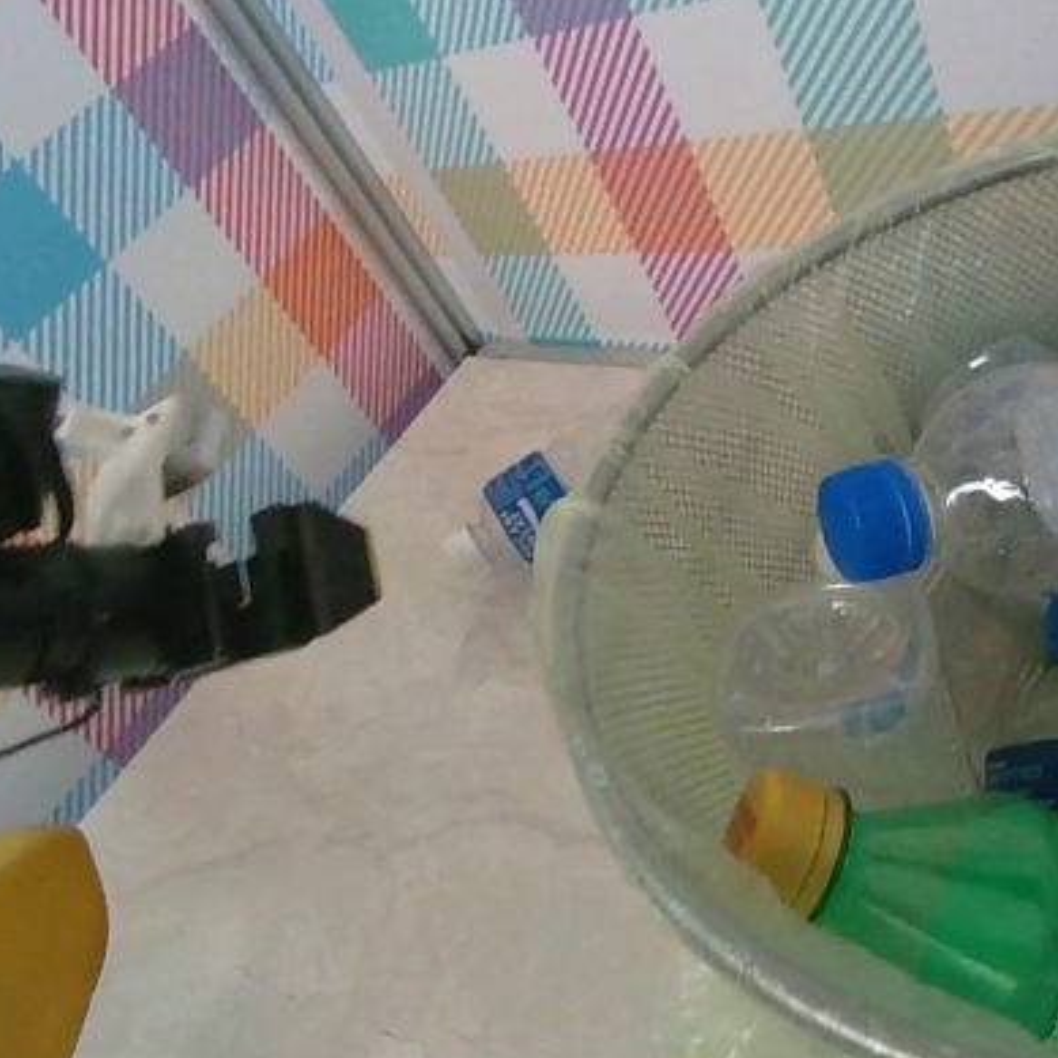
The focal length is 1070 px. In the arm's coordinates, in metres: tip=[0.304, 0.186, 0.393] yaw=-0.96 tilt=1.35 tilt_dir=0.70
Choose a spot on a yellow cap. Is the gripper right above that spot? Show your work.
Yellow cap: at (790, 839)
Going straight down, the gripper lands: below the image
Offset right in the image ~ -0.013 m
Offset up in the image ~ 0.071 m
Image right, in the arm's axes = (cos(yaw), sin(yaw)) = (cos(-0.96), sin(-0.96)) = (0.574, -0.819)
Image up, in the arm's axes = (-sin(yaw), cos(yaw)) = (0.819, 0.574)
Move = offset right * image right + offset up * image up = -0.013 * (0.574, -0.819) + 0.071 * (0.819, 0.574) = (0.051, 0.051) m
Goal = tip + move = (0.304, 0.186) + (0.051, 0.051) = (0.355, 0.237) m
Distance to move = sqrt(0.051**2 + 0.051**2) = 0.072 m
Lined up (within 0.02 m)? 0.072 >= 0.02, so no
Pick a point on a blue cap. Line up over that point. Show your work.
Blue cap: at (874, 523)
Going straight down, the gripper lands: below the image
Offset right in the image ~ 0.021 m
Offset up in the image ~ 0.150 m
Image right, in the arm's axes = (cos(yaw), sin(yaw)) = (cos(-0.96), sin(-0.96)) = (0.574, -0.819)
Image up, in the arm's axes = (-sin(yaw), cos(yaw)) = (0.819, 0.574)
Move = offset right * image right + offset up * image up = 0.021 * (0.574, -0.819) + 0.150 * (0.819, 0.574) = (0.135, 0.069) m
Goal = tip + move = (0.304, 0.186) + (0.135, 0.069) = (0.439, 0.255) m
Distance to move = sqrt(0.135**2 + 0.069**2) = 0.152 m
Lined up already (within 0.02 m)? 0.152 >= 0.02, so no
